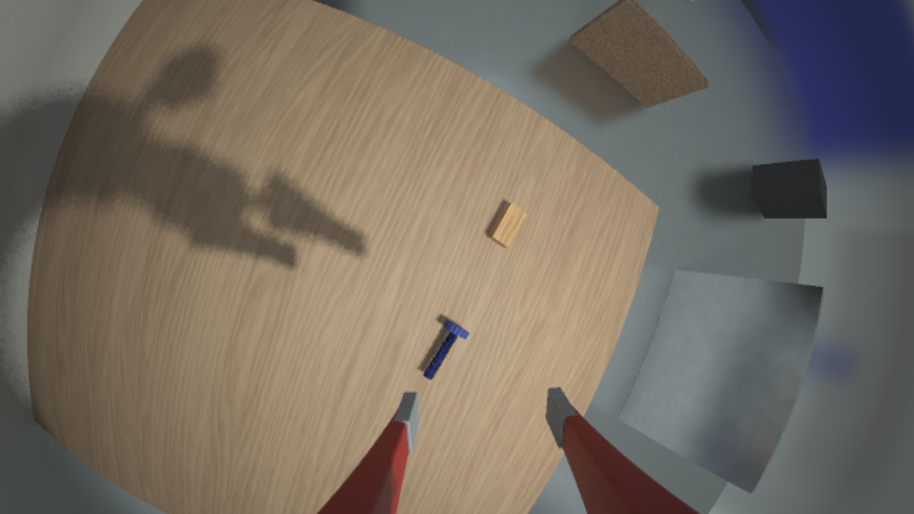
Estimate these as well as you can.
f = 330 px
Question: How far is the block near (507, 224) displaced vertically from the end effector's aim, in the end effector frame?
1. 93 mm down
2. 93 mm up
Answer: 2. 93 mm up

Question: What planar nudge makes the fingers point straight at the spot at (122, 206)?
1. 390 mm right, 124 mm up
2. 390 mm right, 124 mm down
3. 390 mm left, 124 mm down
4. 390 mm left, 124 mm up
Answer: 4. 390 mm left, 124 mm up

Question: Tell me if the block near (507, 224) is further right than the fingers.
1. No
2. Yes
Answer: 2. Yes

Question: By how much should the gripper move forward to bring its tips level with the bolt near (444, 349)?
1. 811 mm
2. 193 mm
3. 396 mm
Answer: 2. 193 mm

